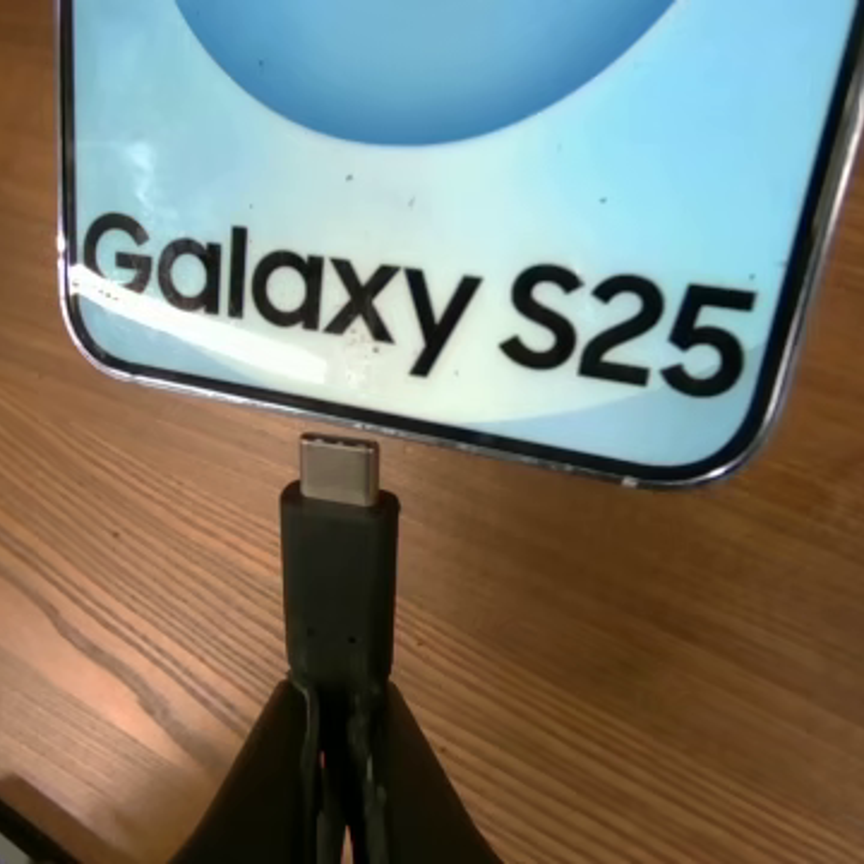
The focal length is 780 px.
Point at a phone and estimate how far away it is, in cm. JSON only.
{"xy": [450, 219], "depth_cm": 6.7}
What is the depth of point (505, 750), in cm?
38.5
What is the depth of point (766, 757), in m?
0.35
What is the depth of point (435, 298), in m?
0.07
